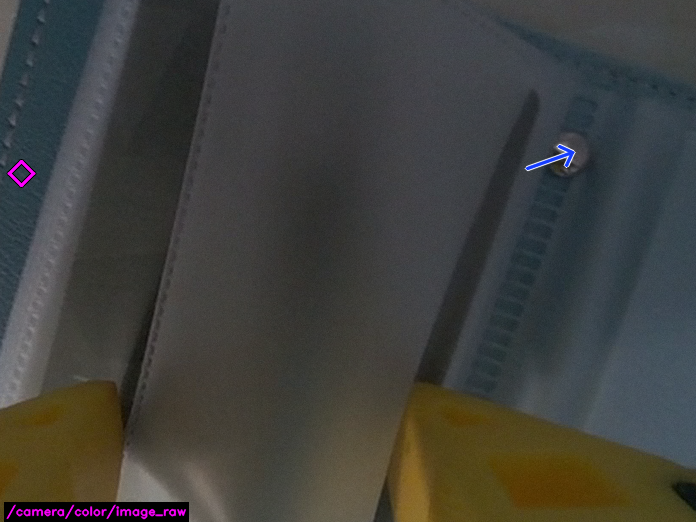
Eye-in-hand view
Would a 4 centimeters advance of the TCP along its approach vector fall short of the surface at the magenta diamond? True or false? false
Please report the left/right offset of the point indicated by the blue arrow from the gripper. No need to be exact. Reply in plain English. 4 centimeters right, more or less.
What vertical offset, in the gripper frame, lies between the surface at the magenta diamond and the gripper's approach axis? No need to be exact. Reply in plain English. That's 3 centimeters up, gripper frame.
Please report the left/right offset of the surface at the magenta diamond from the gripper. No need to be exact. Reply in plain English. 3 centimeters left or so.
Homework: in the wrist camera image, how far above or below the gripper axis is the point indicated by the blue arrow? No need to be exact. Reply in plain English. 3 centimeters up relative to the gripper axis.
